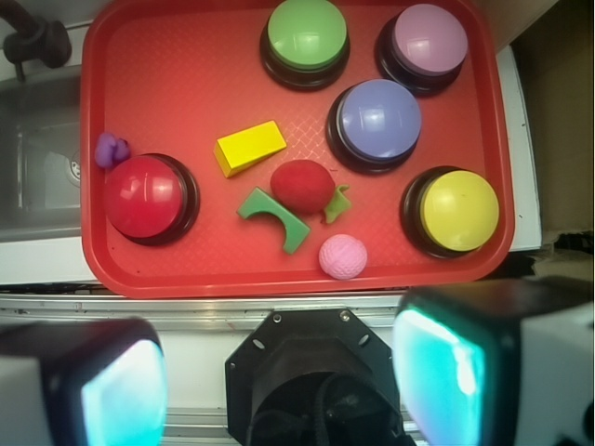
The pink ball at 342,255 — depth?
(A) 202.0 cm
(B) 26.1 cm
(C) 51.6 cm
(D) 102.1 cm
B
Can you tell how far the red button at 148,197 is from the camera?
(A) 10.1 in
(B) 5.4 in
A
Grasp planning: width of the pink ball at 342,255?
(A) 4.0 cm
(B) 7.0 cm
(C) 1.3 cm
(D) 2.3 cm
A
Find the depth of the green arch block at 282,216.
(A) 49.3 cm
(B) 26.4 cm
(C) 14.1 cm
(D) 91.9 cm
B
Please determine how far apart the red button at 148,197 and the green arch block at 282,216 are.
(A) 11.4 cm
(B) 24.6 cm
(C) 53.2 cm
A
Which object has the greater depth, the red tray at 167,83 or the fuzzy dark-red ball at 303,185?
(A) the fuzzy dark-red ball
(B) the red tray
B
